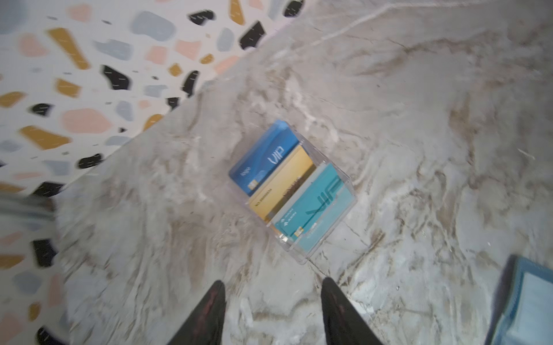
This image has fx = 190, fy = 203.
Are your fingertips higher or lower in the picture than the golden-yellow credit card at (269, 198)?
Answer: lower
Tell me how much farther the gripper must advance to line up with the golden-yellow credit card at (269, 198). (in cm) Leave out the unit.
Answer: 12.6
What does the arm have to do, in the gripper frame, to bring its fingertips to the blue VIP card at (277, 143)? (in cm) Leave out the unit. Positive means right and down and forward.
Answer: 0.8, -2.3, 16.1
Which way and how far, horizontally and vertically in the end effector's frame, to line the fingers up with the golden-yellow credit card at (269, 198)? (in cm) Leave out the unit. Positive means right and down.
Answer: -0.1, 2.6
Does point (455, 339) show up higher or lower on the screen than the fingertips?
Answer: lower
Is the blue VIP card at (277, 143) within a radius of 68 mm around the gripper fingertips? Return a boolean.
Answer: false
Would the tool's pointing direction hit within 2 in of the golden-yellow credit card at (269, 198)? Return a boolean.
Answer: true
